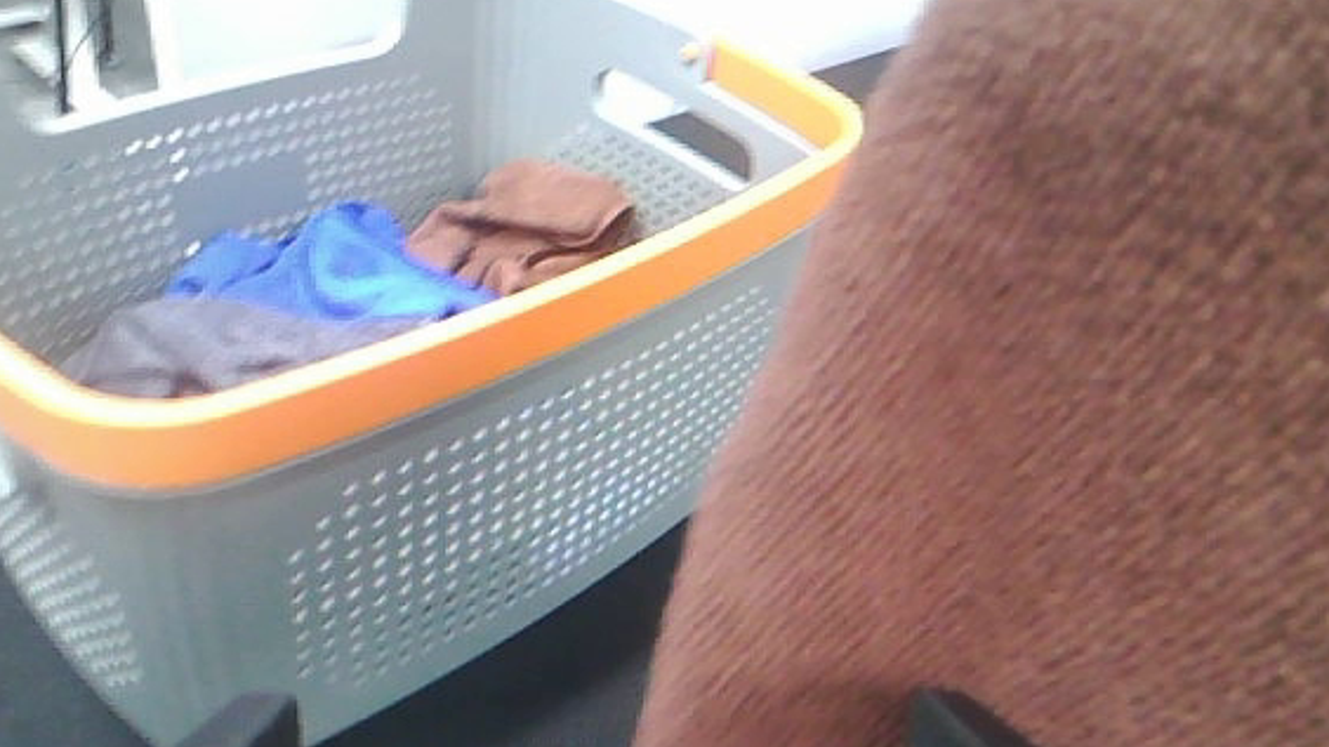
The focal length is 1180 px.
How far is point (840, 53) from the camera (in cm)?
102.6
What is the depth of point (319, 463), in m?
0.36
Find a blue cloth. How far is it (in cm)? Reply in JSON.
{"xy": [319, 265], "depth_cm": 57.0}
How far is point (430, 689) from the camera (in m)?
0.48
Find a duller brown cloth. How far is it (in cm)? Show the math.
Location: (531, 215)
Edges: (435, 263), (614, 183)
Apparent span = √((614 - 435)² + (263 - 183)²) = 196 px
Actual span ≈ 10.2 cm
Depth = focal length × actual span / apparent span = 1180 × 10.2 / 196 = 61.4 cm
